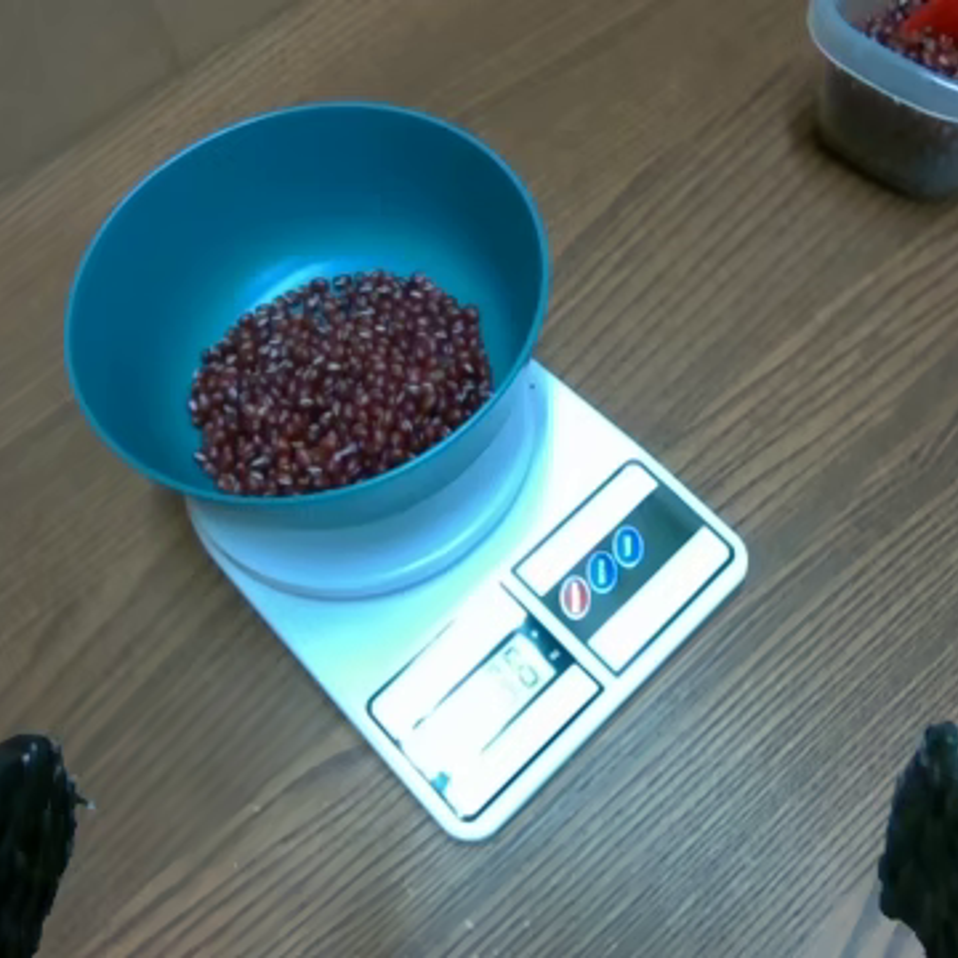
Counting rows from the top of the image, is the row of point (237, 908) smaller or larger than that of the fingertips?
larger

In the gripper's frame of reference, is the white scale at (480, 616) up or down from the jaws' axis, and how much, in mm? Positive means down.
114

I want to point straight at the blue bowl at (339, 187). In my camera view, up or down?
up

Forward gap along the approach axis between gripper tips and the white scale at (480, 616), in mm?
195

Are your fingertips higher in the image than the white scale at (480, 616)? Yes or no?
no

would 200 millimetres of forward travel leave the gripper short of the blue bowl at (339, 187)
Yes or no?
yes

